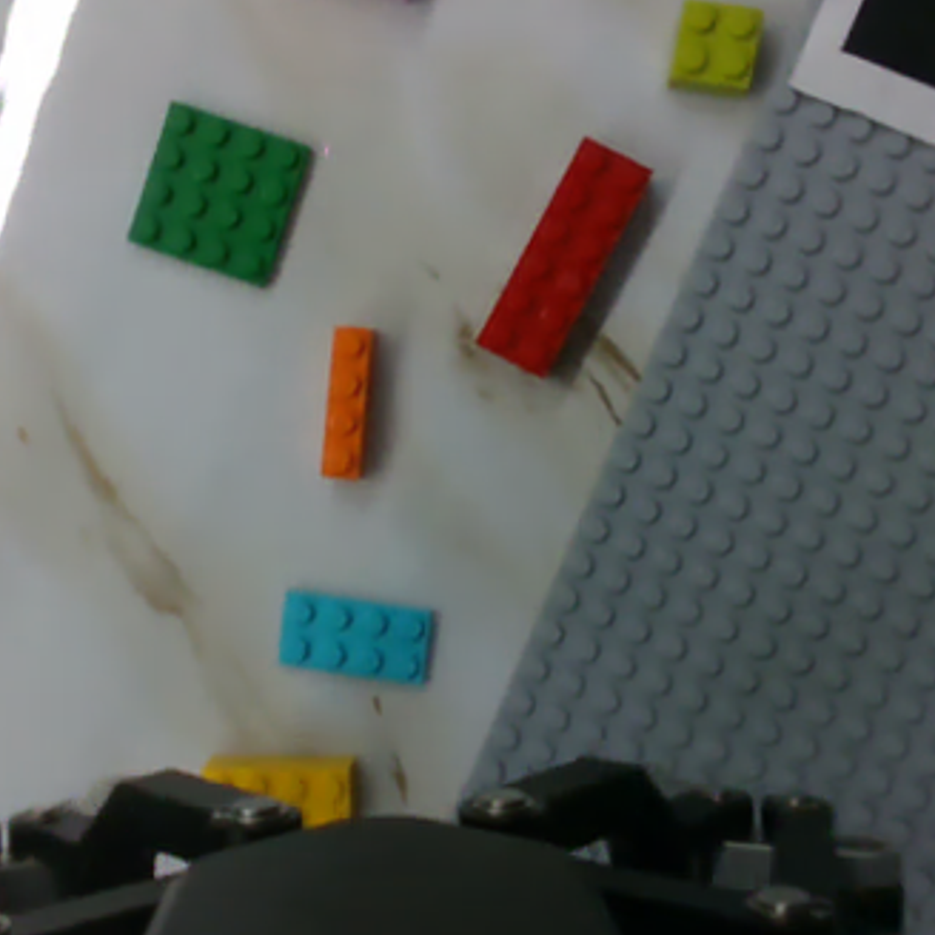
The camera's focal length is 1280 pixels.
Of the green brick at 226,178 and the yellow Lego brick at 719,29, the larger object in real life is the green brick.
Horizontal move in the image needed to bring the grey studded baseplate to the yellow Lego brick at 719,29: left.
In this shot, the vertical image direction of the yellow Lego brick at 719,29 with respect to the grey studded baseplate is up.
The side of the image the green brick at 226,178 must move toward to reach the grey studded baseplate is the right.
